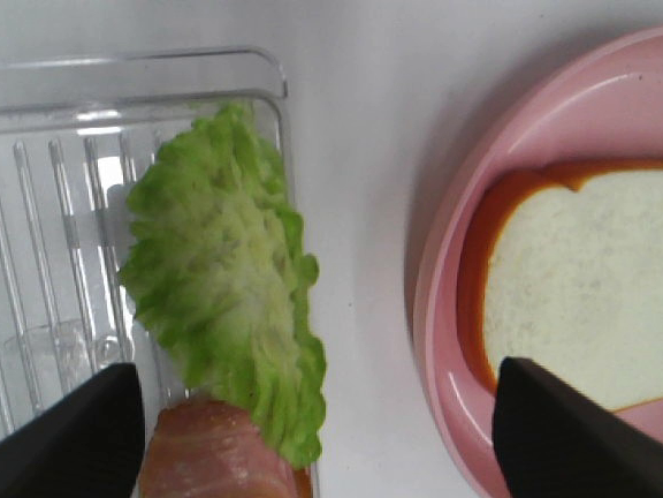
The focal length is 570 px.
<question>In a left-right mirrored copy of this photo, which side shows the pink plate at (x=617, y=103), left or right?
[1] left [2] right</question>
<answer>[1]</answer>
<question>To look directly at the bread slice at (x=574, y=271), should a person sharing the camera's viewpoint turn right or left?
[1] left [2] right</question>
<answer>[2]</answer>
